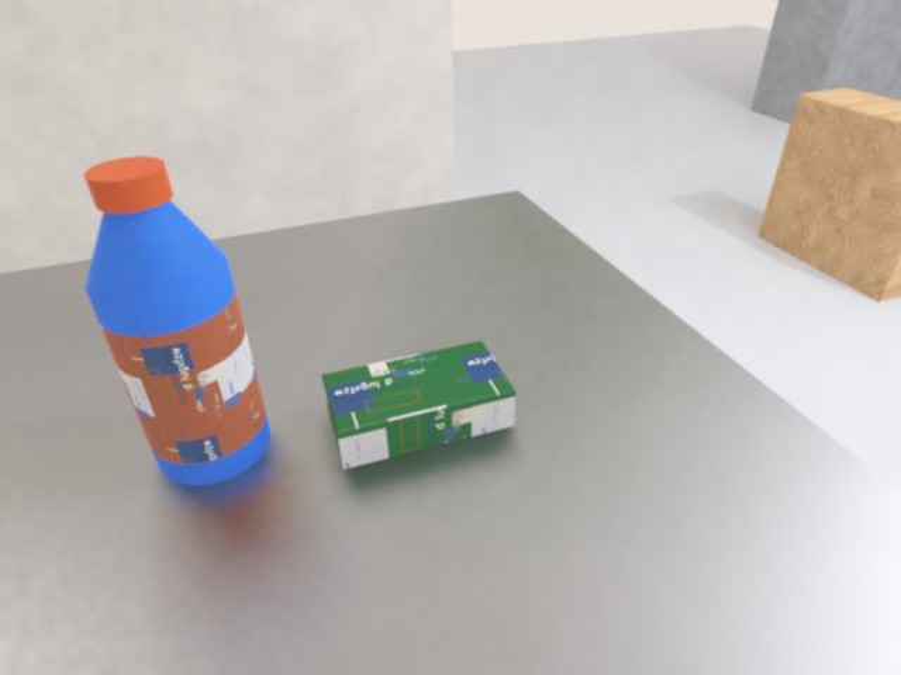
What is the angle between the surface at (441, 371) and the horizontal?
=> about 0°
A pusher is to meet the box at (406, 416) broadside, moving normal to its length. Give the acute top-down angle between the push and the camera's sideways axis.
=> about 72°
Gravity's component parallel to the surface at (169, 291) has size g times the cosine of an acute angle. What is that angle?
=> about 28°
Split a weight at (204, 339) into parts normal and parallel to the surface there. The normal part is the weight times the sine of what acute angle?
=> about 0°
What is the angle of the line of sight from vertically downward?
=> about 55°
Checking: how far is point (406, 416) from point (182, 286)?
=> about 122 mm
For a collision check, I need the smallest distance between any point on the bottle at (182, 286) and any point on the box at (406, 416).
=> about 33 mm
